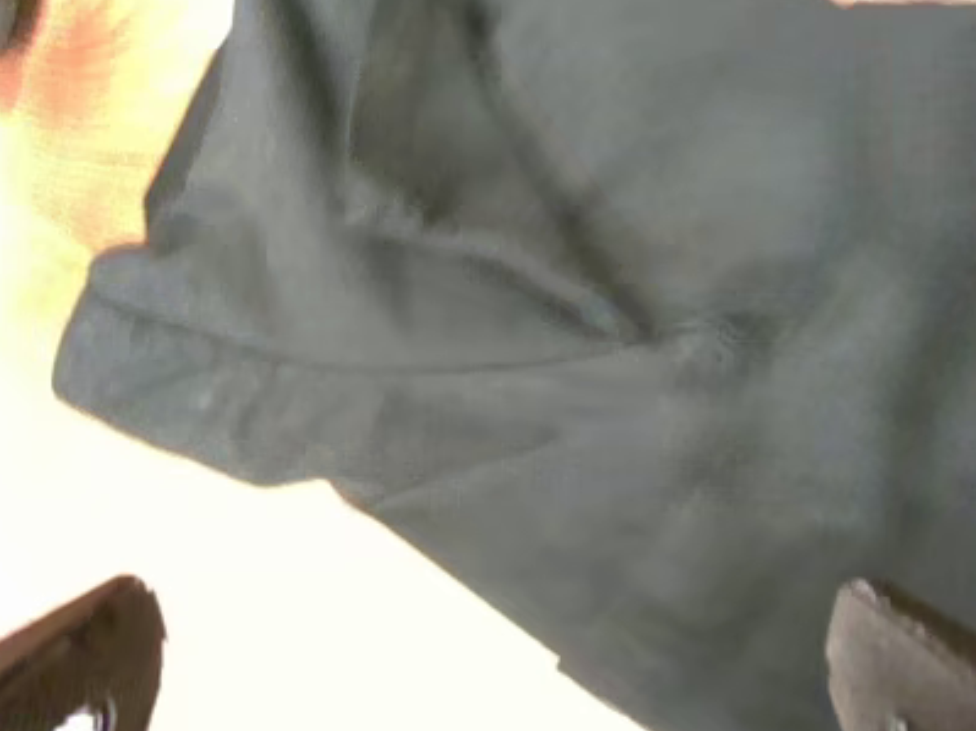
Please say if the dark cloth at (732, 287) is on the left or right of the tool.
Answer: right
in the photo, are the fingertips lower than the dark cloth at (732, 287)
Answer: yes
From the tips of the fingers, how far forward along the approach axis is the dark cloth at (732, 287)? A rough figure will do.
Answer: 0.13 meters
